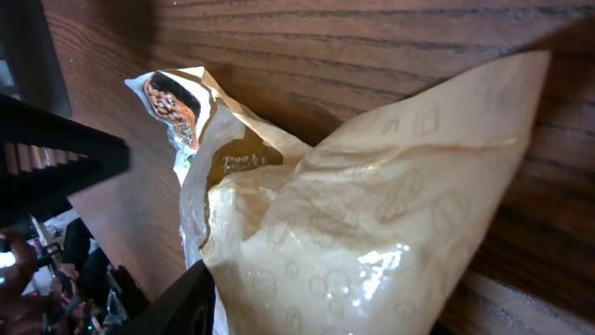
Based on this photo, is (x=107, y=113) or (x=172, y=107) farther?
(x=107, y=113)

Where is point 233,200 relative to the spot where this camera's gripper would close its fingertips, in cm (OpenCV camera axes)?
(-2.0, -2.4, 0.4)

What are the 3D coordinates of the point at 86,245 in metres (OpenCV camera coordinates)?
(-1.424, 0.543, 2.045)

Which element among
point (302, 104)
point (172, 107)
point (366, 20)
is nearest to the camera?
point (366, 20)

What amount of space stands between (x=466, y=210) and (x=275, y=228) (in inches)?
1.82

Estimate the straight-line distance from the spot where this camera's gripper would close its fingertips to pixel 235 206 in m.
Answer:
0.029

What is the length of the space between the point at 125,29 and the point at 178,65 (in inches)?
2.74

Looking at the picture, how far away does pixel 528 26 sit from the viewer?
6.4 centimetres

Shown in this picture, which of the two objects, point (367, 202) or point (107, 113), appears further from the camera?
point (107, 113)

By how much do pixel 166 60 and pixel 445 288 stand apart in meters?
0.178

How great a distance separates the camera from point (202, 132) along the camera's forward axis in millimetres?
151

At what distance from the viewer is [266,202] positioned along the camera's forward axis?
0.314 feet

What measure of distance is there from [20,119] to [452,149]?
6.69 inches

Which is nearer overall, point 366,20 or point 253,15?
point 366,20

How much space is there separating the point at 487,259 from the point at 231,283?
7.4 cm

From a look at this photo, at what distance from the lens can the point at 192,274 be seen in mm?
80

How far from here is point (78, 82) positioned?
318 millimetres

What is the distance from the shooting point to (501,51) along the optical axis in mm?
69

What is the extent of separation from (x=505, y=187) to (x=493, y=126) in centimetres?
1.5

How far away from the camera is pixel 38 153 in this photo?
5.75 inches

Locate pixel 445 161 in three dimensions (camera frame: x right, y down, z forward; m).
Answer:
(0.035, -0.001, 0.069)

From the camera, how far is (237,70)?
135 mm

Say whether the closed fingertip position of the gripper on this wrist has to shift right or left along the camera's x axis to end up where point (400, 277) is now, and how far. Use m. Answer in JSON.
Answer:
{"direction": "right", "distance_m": 0.023}

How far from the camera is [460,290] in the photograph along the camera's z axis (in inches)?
3.69

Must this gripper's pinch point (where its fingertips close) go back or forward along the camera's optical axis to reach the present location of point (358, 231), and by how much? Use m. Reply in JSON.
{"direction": "back", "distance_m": 0.023}

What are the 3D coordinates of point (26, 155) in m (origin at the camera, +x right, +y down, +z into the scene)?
(-0.129, -0.005, 0.143)

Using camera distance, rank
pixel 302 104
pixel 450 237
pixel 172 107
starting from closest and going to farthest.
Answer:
pixel 450 237
pixel 302 104
pixel 172 107
